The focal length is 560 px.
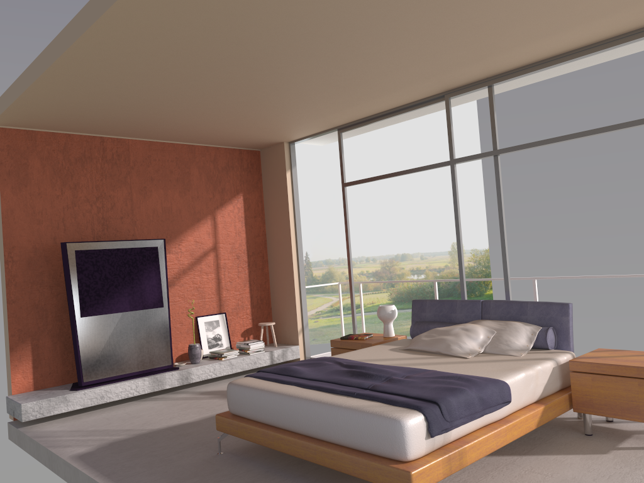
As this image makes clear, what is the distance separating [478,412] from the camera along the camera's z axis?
3485 millimetres

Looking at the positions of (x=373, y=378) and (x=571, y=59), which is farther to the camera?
(x=571, y=59)

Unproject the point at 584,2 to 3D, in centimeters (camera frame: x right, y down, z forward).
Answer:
(188, -171, 400)

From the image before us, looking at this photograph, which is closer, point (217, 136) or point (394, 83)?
point (394, 83)

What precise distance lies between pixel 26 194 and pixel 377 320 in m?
20.0

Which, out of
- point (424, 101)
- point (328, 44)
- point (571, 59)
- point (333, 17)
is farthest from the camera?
point (424, 101)

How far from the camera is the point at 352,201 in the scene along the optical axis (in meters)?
25.0

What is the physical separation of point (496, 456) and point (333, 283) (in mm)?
4669

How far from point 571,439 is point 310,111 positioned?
13.8 feet

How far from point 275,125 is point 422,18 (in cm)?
316

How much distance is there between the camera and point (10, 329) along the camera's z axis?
5949 millimetres

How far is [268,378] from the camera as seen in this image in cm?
428

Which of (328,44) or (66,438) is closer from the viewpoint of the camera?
(328,44)

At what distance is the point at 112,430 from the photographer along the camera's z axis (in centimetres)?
527

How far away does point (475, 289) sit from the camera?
2513 centimetres

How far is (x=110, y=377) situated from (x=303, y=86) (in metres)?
3.76

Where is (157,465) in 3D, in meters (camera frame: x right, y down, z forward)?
(-1.25, 1.70, 4.23)

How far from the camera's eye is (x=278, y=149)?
8016mm

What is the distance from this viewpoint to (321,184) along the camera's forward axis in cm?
2495

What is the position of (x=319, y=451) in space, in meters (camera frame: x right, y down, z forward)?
(-0.02, 1.31, 3.49)

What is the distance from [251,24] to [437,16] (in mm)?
1343

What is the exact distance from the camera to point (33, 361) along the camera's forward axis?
19.9ft

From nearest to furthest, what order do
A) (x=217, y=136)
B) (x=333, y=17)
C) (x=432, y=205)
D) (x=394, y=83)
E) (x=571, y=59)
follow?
(x=333, y=17), (x=571, y=59), (x=394, y=83), (x=217, y=136), (x=432, y=205)
